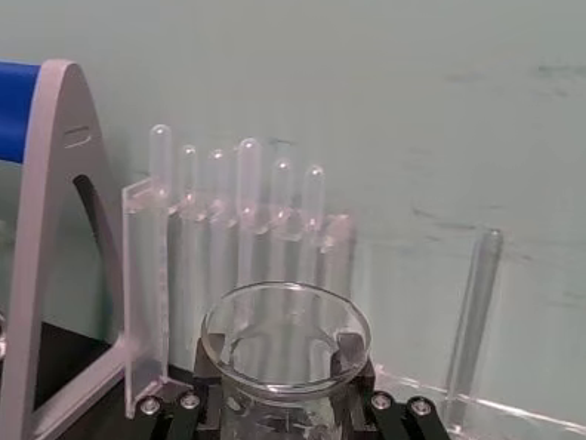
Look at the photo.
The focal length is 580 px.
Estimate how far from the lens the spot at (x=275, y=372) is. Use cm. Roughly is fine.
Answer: ~17 cm
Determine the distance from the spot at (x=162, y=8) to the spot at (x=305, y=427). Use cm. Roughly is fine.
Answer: ~36 cm
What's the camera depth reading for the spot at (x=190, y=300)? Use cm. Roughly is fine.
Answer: ~49 cm
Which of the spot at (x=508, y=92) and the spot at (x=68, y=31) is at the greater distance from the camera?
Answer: the spot at (x=68, y=31)
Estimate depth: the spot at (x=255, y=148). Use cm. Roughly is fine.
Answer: ~36 cm
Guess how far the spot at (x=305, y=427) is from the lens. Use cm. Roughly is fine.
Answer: ~15 cm
